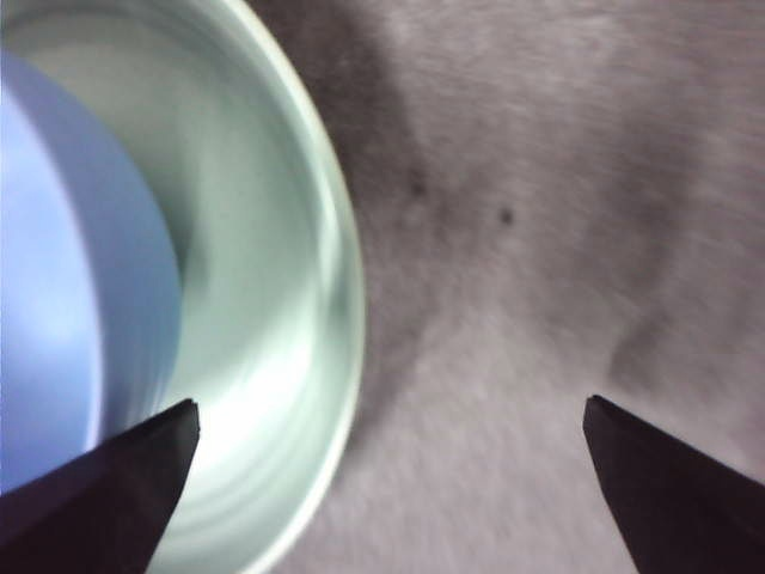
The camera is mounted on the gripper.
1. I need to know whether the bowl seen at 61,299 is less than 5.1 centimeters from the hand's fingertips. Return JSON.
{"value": false}
